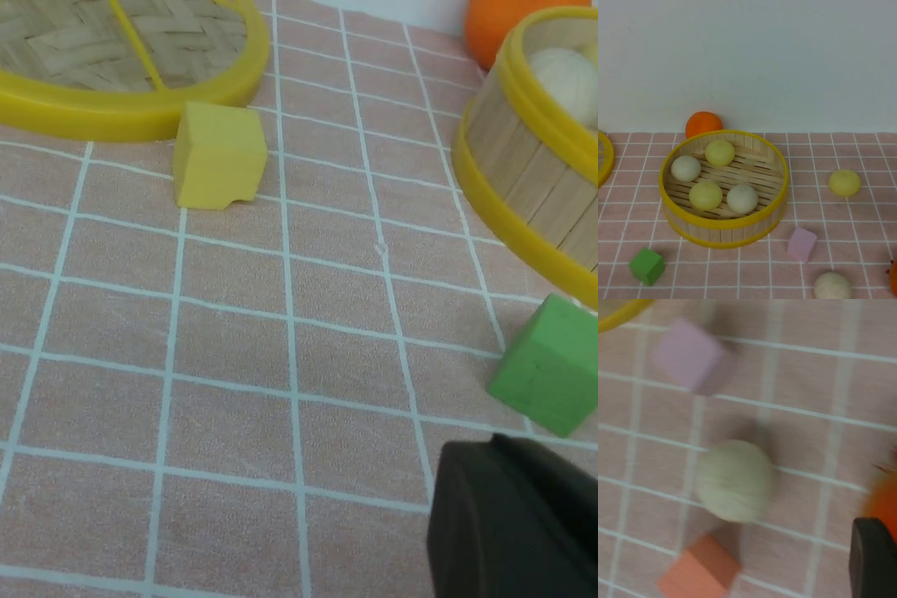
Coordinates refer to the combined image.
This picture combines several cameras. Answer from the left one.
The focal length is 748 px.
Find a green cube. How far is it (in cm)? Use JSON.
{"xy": [560, 365], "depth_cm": 29.5}
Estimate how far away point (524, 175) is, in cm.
37.7
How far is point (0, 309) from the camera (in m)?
0.295
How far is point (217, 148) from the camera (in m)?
0.338
